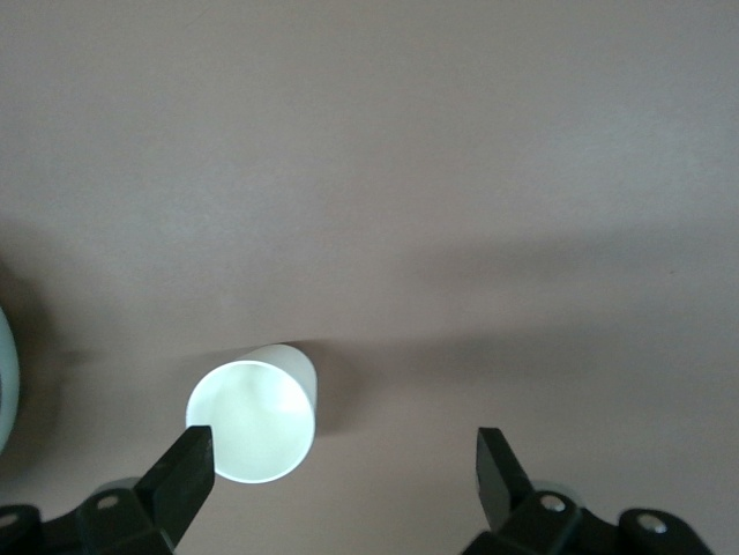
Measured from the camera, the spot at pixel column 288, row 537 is 14.3 inches away.
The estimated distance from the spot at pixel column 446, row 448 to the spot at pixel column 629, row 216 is 8.9 inches.
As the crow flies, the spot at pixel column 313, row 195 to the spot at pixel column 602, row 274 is 8.9 inches.
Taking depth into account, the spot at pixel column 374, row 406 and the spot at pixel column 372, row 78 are 9.7 inches apart.
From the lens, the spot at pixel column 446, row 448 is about 13.9 inches away.
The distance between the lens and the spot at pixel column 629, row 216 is 13.1 inches.
